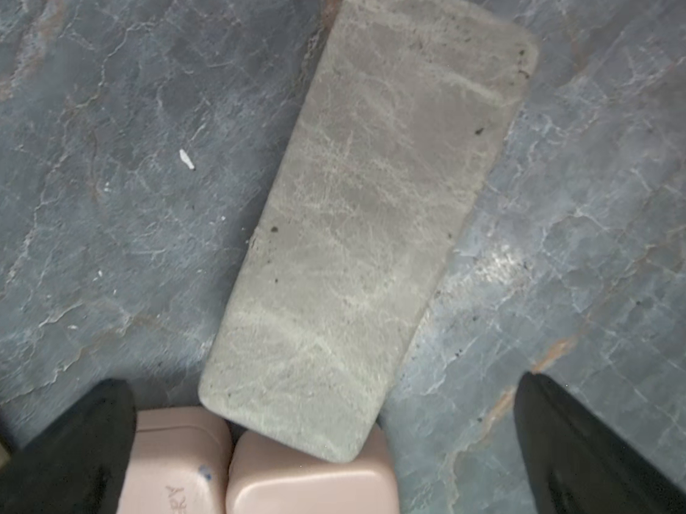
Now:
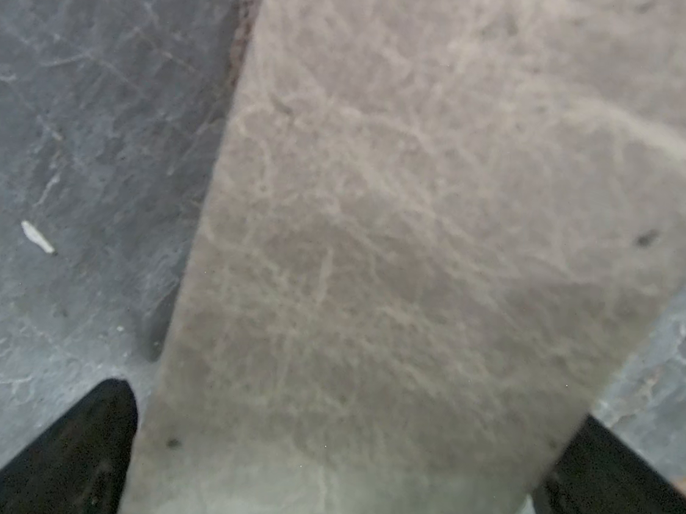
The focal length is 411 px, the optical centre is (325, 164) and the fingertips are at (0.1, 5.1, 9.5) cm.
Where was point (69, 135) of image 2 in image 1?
[214, 102]
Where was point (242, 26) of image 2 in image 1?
[308, 52]
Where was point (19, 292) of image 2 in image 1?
[169, 192]
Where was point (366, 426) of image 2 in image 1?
[364, 222]
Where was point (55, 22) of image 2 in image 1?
[217, 46]
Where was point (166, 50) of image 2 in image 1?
[270, 62]
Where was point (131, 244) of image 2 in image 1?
[237, 165]
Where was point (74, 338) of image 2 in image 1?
[195, 223]
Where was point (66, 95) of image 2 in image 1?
[216, 82]
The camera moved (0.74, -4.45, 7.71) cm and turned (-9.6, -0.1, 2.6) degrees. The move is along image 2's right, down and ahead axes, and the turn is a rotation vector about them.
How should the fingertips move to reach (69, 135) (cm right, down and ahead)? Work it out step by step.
In image 1: (214, 102)
Lens distortion: small
With the camera's turn undone = (214, 102) rotated by (9.6, 0.1, -2.6) degrees = (206, 35)
Parallax in x = 206 - 69 = 137 px
Pixels from centre = 206 - 325 = -119 px
Depth = (focal length * move right - pixels from centre * move ahead) / parallax = (411 * 0.74 - (-119) * 7.71) / 137 = (304.14 - (-917.49)) / 137 = 1221.63 / 137 = 8.9 cm
Right of the camera = (x - centre x) * depth / focal length = (69 - 325) * 8.9 / 411 = -5.5 cm
Down from the camera = (y - centre y) * depth / focal length = (135 - 164) * 8.9 / 411 = -0.6 cm
From the fingertips = (right, down, depth) - fingertips = (-5.5, -0.6, 8.9) - (0.1, 5.1, 9.5) = (-5.6, -5.7, -0.6) cm
Between the fingers? no
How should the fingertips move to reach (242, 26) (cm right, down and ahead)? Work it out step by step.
In image 1: (308, 52)
Lens distortion: small
With the camera's turn undone = (308, 52) rotated by (9.6, 0.1, -2.6) degrees = (301, -25)
Parallax in x = 301 - 242 = 59 px
Pixels from centre = 301 - 325 = -24 px
Depth = (focal length * move right - pixels from centre * move ahead) / parallax = (411 * 0.74 - (-24) * 7.71) / 59 = (304.14 - (-185.04)) / 59 = 489.18 / 59 = 8.3 cm
Right of the camera ≈ -1.7 cm
Down from the camera ≈ -2.6 cm
From the fingertips = (right, down, depth) - fingertips = (-1.7, -2.6, 8.3) - (0.1, 5.1, 9.5) = (-1.8, -7.7, -1.2) cm
Between the fingers? no
